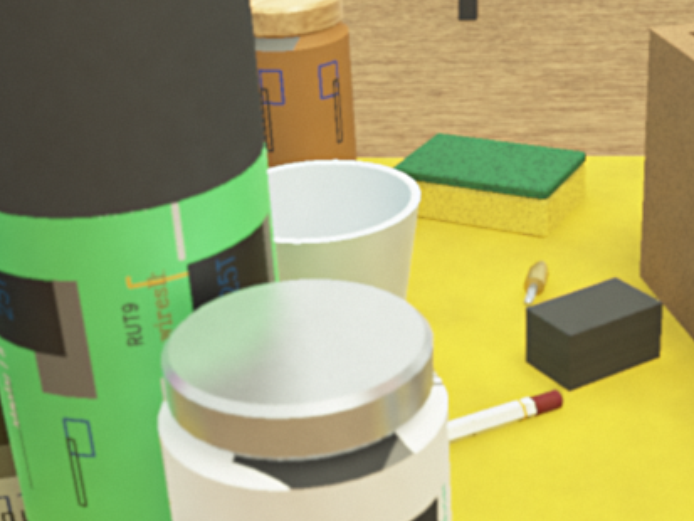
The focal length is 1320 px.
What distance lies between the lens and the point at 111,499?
0.377m

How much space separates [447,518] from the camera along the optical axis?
0.342 meters

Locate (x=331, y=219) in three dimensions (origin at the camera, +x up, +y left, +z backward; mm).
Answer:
(18, 7, -581)

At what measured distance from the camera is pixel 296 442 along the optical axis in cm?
30.3

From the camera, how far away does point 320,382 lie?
309mm

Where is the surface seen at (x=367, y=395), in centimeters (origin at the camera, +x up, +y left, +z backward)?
(-3.1, -0.5, -30.4)

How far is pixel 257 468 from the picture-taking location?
0.308 m

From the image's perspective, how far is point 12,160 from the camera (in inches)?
13.20

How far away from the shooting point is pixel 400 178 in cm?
55.4

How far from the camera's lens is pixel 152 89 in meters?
0.329

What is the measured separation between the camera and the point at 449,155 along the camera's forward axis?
0.712 metres

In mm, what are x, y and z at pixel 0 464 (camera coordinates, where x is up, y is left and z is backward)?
(-69, 118, -446)
